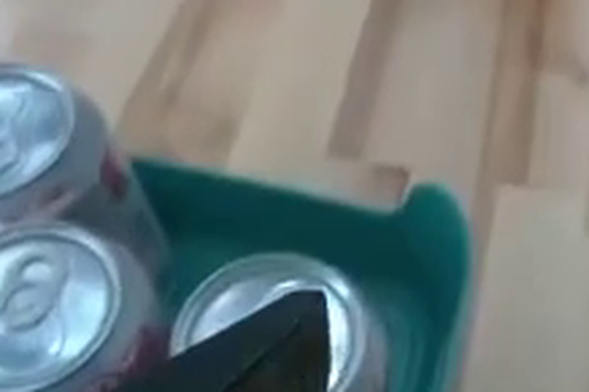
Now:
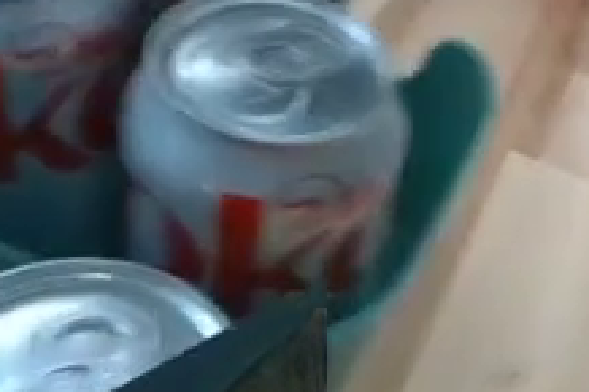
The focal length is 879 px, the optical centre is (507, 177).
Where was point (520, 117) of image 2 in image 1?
[500, 144]
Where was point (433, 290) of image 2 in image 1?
[459, 351]
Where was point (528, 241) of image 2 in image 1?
[530, 277]
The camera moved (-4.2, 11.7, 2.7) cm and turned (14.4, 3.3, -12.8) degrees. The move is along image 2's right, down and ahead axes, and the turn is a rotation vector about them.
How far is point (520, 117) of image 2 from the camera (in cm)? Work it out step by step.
Same point in image 1: (500, 144)
Lens distortion: small
Without the rotation = (500, 144) rotated by (-14.4, -3.3, 12.8) degrees = (431, 360)
Shift in y = 360 - 117 = 243 px
Pixels from centre = 360 - 177 = 183 px
Depth = (focal length * move down - pixels from centre * move ahead) / shift = (879 * 11.7 - 183 * 2.7) / 243 = (10284.3 - 494.1) / 243 = 9790.2 / 243 = 40.3 cm
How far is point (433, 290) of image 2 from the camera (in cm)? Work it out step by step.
Same point in image 1: (459, 351)
Lens distortion: small
Without the rotation = (459, 351) rotated by (-14.4, -3.3, 12.8) degrees = (335, 575)
Shift in y = 575 - 290 = 285 px
Pixels from centre = 575 - 177 = 398 px
Depth = (focal length * move down - pixels from centre * move ahead) / shift = (879 * 11.7 - 398 * 2.7) / 285 = (10284.3 - 1074.6) / 285 = 9209.7 / 285 = 32.3 cm
